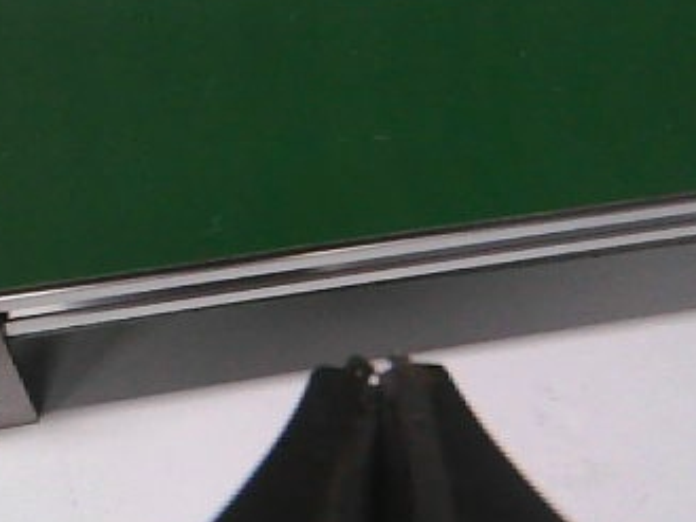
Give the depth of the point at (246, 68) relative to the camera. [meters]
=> Approximately 0.337 meters.
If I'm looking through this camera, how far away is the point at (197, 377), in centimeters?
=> Roughly 35.2 centimeters from the viewpoint.
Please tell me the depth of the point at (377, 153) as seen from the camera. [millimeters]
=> About 317 millimeters.
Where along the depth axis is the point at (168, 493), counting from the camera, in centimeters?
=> Somewhere near 32.8 centimeters.
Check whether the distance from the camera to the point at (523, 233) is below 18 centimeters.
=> no
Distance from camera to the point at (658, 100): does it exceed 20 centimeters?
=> yes
